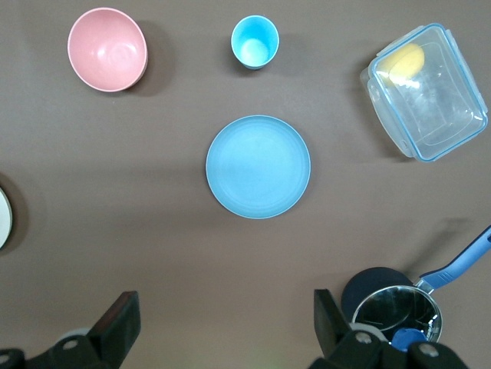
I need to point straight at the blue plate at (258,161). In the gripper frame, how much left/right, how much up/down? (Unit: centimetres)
Go 3.6 cm right and 5.9 cm up.
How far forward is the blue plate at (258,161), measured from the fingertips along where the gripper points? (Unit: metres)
Around 0.434 m to go.
